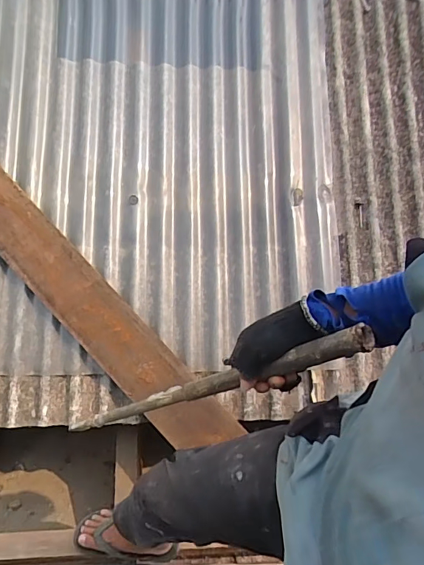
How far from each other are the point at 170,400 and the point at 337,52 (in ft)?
4.102

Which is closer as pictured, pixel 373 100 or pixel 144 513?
pixel 144 513

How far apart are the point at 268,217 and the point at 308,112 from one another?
0.368 meters

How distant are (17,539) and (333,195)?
125.3 centimetres

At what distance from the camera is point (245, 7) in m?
1.466

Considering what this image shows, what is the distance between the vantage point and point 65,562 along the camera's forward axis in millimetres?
1075

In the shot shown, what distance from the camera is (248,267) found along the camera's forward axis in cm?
118.8

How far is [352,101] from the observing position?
1.318 meters

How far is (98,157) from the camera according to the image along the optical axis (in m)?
1.218

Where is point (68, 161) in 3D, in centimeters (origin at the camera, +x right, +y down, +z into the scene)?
(-41.3, -34.8, 120.0)

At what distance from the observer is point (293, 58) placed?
130.7cm

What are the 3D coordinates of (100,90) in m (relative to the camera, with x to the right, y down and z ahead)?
(-0.331, -0.570, 1.236)

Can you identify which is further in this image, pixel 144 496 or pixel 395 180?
pixel 395 180

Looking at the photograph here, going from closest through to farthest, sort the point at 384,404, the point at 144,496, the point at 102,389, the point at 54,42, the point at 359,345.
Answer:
1. the point at 384,404
2. the point at 359,345
3. the point at 144,496
4. the point at 102,389
5. the point at 54,42

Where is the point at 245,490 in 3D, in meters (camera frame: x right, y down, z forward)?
(0.044, 0.280, 0.561)

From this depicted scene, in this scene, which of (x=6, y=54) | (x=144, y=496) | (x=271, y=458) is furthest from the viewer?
(x=6, y=54)

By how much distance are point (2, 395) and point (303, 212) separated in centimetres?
94.7

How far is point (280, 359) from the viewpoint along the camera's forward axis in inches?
19.35

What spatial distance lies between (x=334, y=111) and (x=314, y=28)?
29.3 cm

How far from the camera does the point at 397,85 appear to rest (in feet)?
4.436

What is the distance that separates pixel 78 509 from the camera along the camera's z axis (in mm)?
1384

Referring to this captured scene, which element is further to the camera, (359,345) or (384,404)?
(359,345)

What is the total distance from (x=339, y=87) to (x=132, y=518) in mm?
1310
